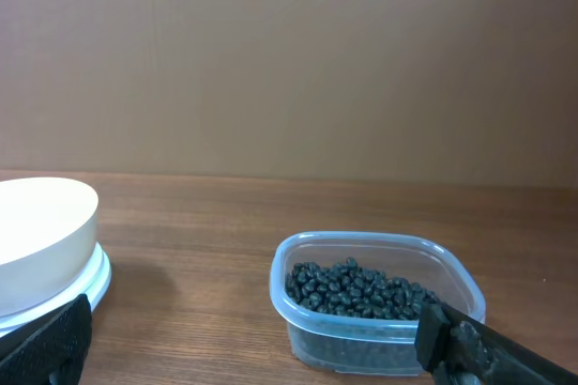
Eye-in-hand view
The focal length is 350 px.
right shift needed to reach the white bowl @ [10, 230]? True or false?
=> false
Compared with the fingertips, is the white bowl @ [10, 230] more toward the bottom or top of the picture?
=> top
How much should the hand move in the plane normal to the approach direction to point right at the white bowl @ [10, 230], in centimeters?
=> 26.6 left, then 11.7 down
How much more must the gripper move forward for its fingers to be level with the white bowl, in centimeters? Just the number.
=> 24.1
